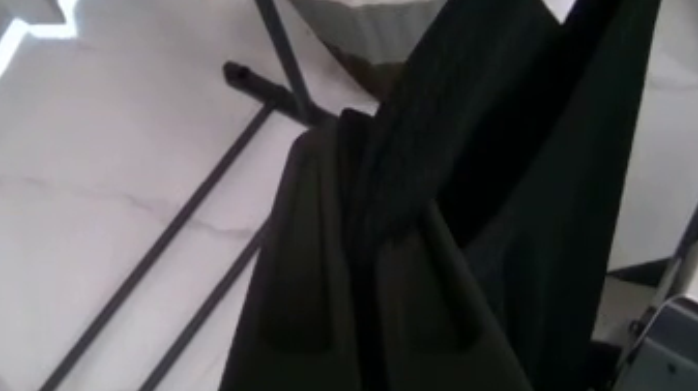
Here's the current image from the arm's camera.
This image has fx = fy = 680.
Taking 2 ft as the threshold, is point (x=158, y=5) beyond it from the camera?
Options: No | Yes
Yes

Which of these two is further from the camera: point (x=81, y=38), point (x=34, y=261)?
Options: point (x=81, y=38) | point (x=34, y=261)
point (x=81, y=38)

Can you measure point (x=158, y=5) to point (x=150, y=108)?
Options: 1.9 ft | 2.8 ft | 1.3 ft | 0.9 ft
0.9 ft

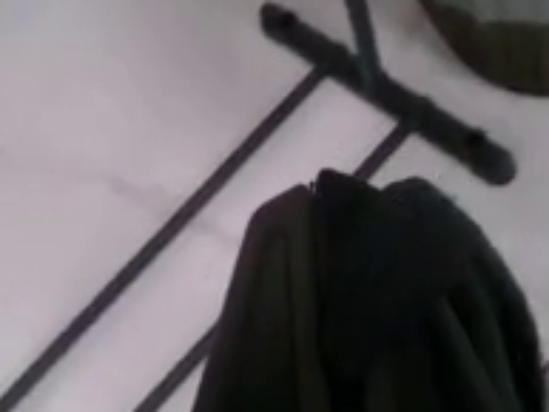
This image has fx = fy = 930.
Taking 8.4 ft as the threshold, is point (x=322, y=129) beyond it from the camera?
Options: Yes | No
No

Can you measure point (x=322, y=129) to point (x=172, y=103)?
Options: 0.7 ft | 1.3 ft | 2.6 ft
0.7 ft

